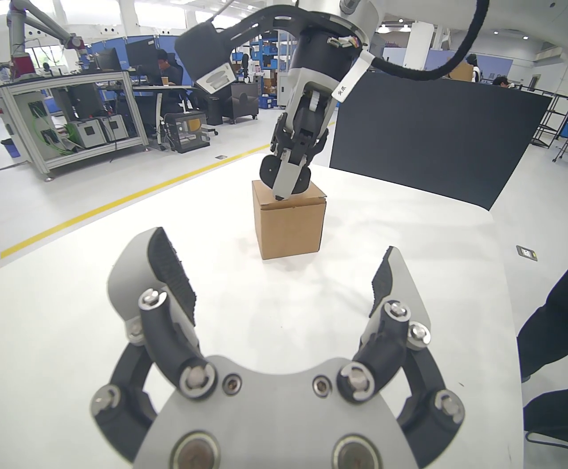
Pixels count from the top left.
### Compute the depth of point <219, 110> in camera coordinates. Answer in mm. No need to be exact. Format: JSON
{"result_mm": 4116}

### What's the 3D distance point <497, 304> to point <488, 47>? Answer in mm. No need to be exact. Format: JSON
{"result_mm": 8800}

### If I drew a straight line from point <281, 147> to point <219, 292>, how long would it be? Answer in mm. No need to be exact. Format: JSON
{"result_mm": 174}

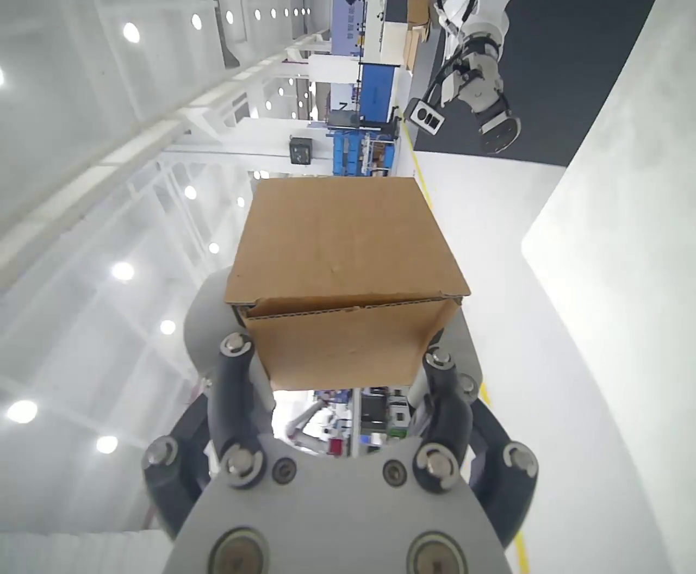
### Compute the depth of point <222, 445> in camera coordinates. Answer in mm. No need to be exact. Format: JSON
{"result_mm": 65}

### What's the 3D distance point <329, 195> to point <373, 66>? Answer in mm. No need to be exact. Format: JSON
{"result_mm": 7922}

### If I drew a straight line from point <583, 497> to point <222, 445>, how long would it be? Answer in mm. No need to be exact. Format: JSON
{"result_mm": 1781}

